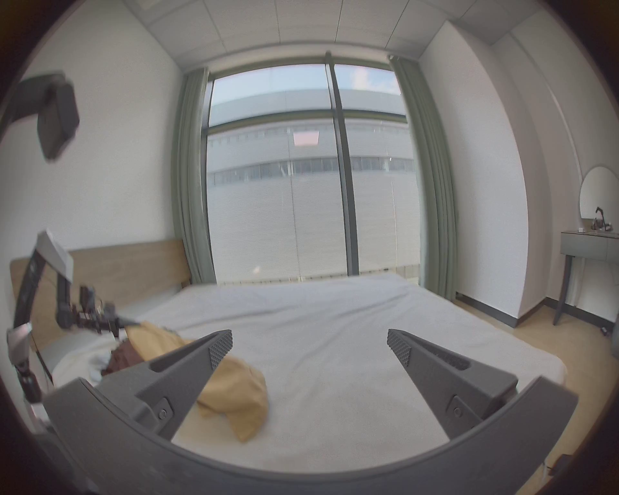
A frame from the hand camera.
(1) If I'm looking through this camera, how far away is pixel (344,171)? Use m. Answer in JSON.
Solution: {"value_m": 1.41}
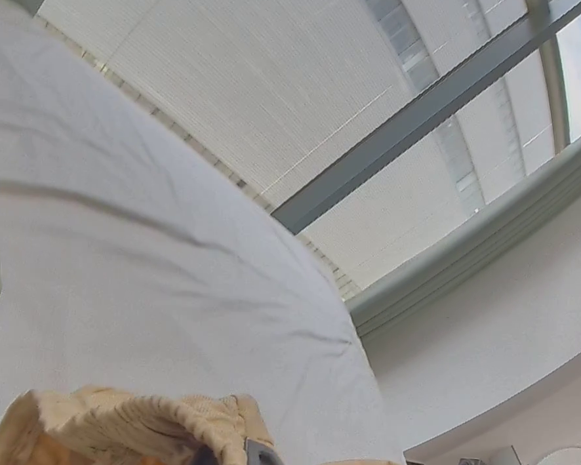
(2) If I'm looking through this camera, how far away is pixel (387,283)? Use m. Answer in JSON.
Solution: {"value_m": 1.94}
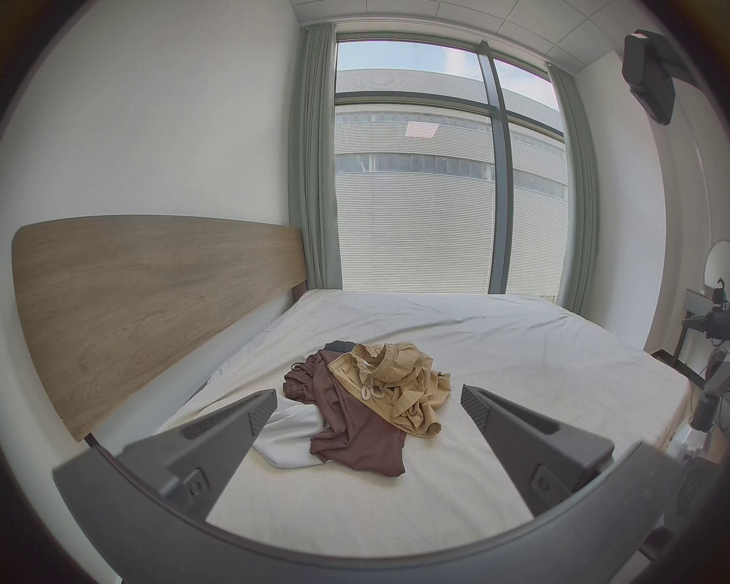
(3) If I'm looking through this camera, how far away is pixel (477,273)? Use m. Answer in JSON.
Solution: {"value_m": 1.56}
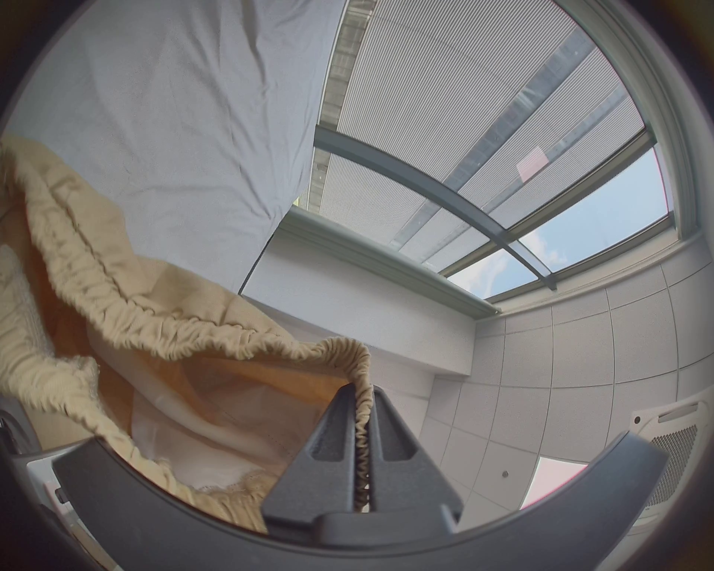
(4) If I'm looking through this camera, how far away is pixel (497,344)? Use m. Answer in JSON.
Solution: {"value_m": 1.96}
